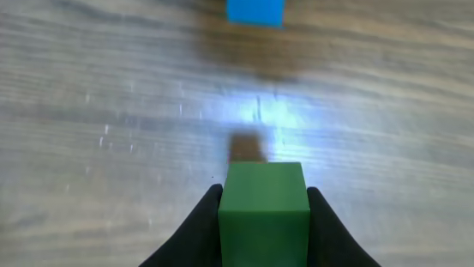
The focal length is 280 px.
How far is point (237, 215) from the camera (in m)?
0.078
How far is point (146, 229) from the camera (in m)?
0.218
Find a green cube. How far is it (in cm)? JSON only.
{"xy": [263, 208], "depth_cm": 7.8}
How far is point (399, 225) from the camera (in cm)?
21.0
